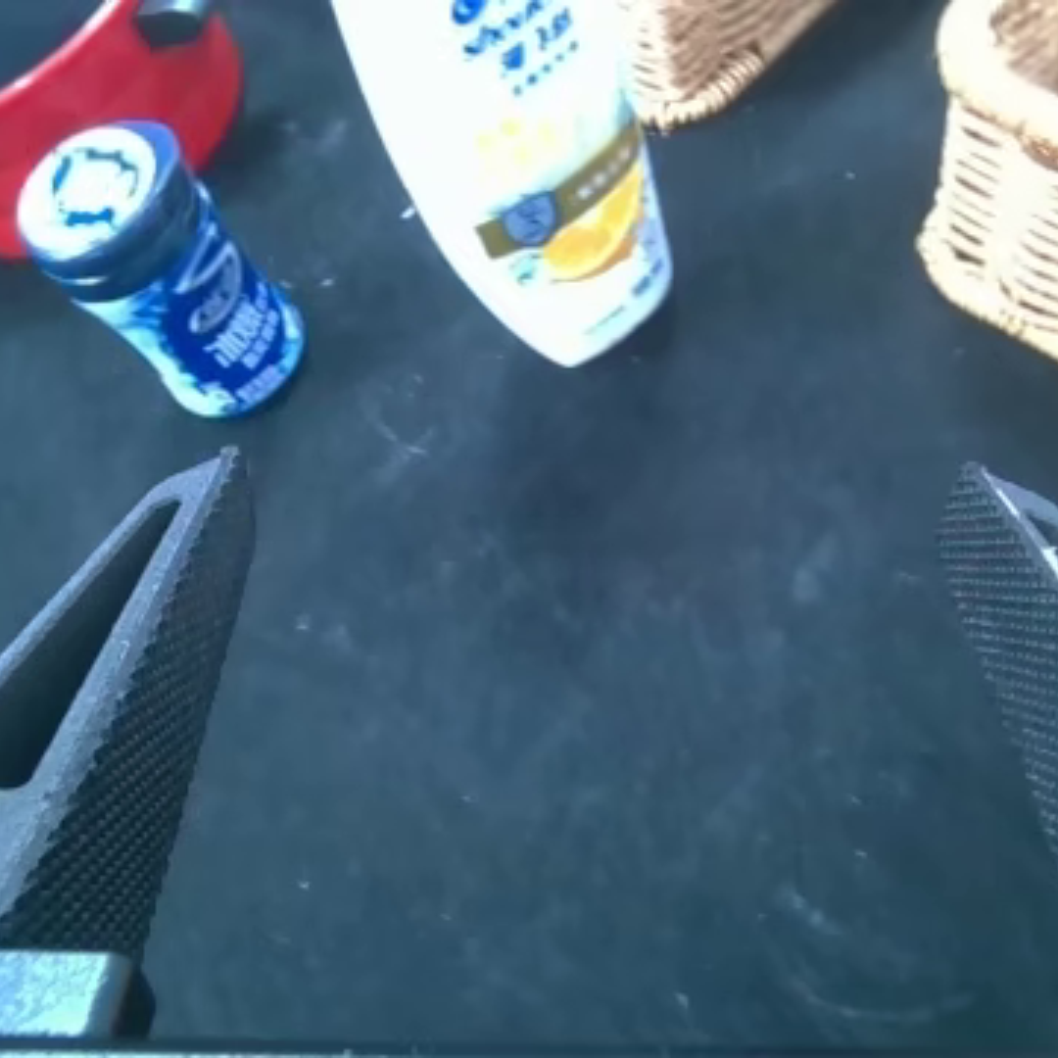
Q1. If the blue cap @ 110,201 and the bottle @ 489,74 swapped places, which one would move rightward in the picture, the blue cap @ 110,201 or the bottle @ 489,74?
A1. The blue cap.

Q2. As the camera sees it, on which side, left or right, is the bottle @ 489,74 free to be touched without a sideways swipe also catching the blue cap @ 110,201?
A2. Right.

